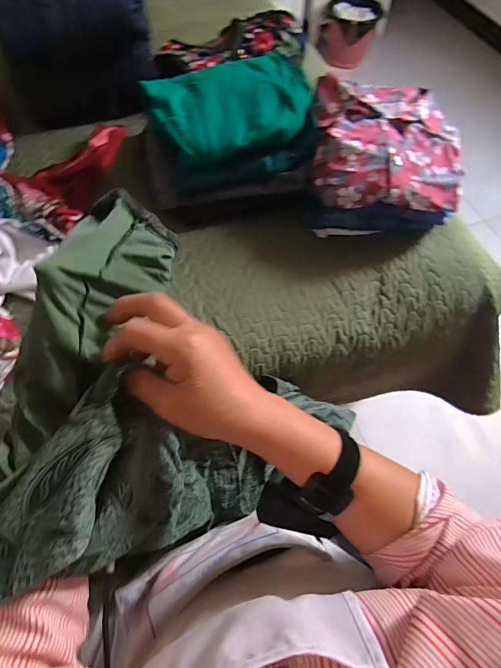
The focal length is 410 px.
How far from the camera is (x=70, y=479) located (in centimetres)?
28.1

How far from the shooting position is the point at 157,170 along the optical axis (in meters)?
0.67

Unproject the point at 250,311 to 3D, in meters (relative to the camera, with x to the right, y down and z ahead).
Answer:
(0.000, -0.035, 0.636)

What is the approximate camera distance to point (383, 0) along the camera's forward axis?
6.578ft

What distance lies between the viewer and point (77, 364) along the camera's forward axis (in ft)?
1.04

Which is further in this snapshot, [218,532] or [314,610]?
[218,532]

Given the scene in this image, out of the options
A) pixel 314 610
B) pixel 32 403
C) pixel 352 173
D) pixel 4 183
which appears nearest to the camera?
pixel 314 610

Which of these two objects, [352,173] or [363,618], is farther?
[352,173]

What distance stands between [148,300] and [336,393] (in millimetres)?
542

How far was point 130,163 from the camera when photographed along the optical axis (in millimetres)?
818

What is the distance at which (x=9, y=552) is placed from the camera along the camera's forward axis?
274 mm

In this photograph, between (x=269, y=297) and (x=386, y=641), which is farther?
(x=269, y=297)

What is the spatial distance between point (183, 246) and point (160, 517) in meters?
0.44

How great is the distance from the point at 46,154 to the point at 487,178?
1646 mm

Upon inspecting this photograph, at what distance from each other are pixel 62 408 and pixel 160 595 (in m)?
0.23

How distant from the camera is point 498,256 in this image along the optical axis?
144.1 centimetres

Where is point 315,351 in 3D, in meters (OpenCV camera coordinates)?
(0.104, 0.028, 0.653)

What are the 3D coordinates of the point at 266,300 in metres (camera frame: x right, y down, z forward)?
(0.025, -0.052, 0.643)

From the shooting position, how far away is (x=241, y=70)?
641 mm

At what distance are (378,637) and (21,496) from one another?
24.1 centimetres

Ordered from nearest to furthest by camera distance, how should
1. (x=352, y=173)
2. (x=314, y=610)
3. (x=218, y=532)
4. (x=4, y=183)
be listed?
(x=314, y=610), (x=218, y=532), (x=352, y=173), (x=4, y=183)

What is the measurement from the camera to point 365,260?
2.261 feet

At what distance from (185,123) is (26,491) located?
55.5 centimetres
